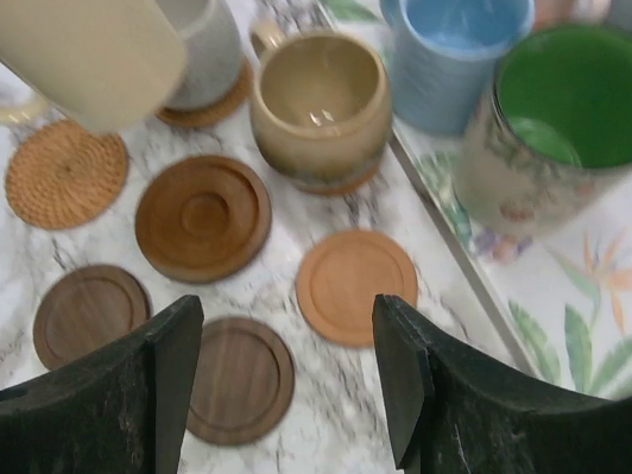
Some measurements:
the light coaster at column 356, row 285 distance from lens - 0.347 m
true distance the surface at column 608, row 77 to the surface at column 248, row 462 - 0.344 m
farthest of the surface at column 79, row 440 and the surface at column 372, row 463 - the surface at column 372, row 463
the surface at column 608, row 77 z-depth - 0.298 m
